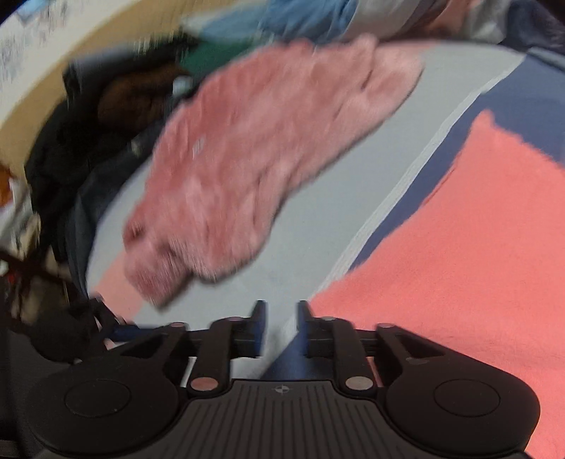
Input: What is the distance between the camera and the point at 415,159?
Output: 247 millimetres
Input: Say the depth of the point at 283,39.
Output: 528 millimetres
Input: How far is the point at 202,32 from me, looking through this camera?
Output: 800 millimetres
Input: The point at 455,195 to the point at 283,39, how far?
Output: 607 millimetres
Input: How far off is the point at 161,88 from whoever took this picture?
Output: 491 millimetres
